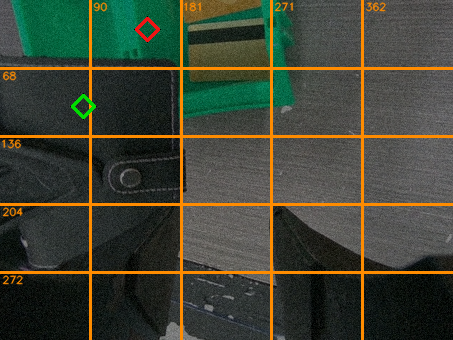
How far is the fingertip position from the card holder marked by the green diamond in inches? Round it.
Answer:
about 3 inches
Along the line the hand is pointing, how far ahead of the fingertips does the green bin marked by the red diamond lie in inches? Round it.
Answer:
about 7 inches
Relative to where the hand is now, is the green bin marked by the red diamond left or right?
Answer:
left
